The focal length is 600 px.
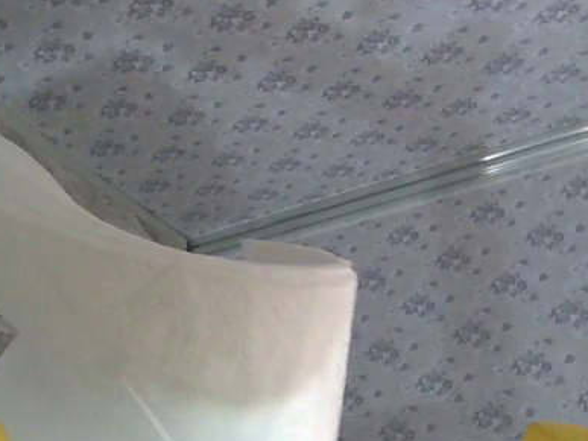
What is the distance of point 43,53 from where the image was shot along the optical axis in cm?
65.2

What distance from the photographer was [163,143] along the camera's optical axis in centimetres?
82.2

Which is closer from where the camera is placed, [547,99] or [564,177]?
[547,99]

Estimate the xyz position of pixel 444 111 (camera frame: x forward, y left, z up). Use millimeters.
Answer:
(831, -204, 148)

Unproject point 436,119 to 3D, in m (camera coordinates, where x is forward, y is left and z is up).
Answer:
(0.843, -0.197, 0.140)

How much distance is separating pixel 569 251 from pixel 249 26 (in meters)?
0.53

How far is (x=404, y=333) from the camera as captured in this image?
35.02 inches

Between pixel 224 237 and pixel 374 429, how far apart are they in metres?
0.41

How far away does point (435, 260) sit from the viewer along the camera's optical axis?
0.92m

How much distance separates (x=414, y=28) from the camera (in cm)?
69.0

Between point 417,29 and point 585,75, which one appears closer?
point 417,29

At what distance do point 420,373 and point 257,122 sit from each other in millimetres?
421

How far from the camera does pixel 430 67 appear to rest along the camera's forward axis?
750 mm

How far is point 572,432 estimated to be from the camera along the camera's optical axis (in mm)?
86

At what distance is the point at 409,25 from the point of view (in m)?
0.68

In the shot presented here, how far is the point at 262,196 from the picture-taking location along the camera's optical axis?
97.7 cm

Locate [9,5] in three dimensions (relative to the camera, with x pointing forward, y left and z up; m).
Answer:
(0.590, 0.290, 0.219)

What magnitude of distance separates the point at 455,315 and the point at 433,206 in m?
0.18

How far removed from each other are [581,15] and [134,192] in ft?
2.10

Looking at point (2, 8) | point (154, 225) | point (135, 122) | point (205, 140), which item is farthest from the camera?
point (154, 225)

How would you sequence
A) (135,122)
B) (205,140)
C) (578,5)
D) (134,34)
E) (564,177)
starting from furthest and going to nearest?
1. (564,177)
2. (205,140)
3. (135,122)
4. (578,5)
5. (134,34)

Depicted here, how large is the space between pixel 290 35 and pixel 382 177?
35.0 centimetres

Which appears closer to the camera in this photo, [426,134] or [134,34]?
[134,34]
